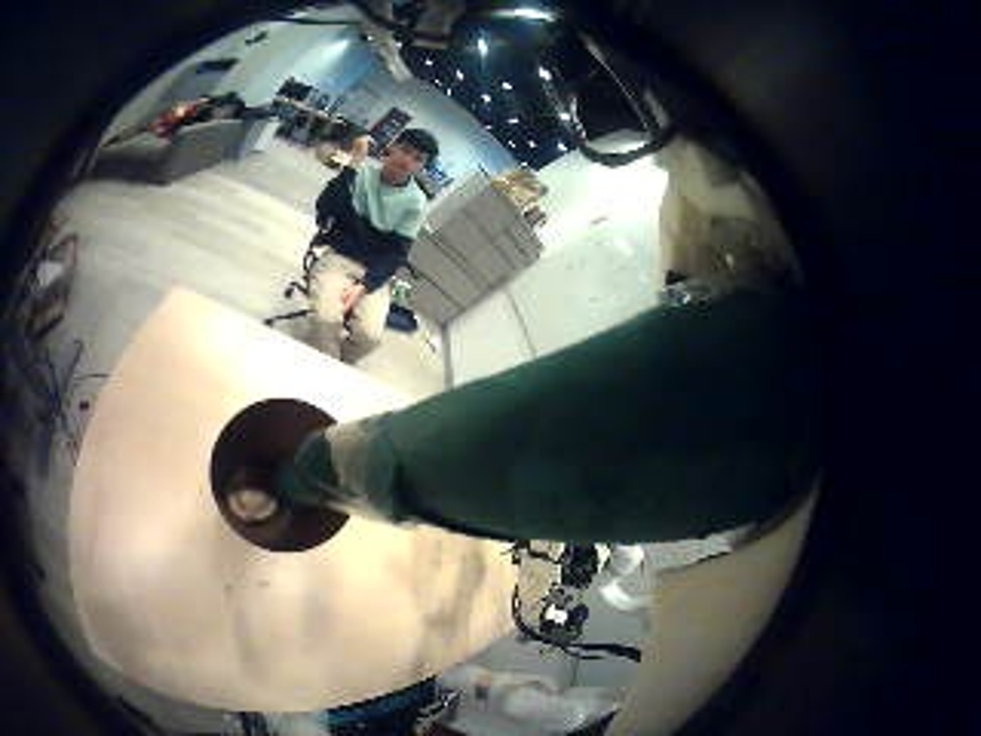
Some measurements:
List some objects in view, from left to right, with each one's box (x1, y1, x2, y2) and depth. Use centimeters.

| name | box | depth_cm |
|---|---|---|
| dark brown round coaster | [208, 399, 346, 552] | 17.8 |
| grey cabinet | [408, 172, 543, 325] | 162.9 |

